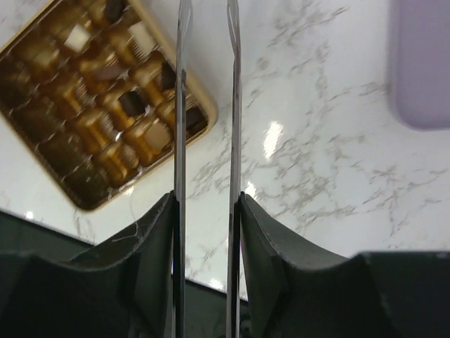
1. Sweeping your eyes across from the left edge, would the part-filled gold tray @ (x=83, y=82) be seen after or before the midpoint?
before
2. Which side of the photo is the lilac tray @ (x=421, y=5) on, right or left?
right
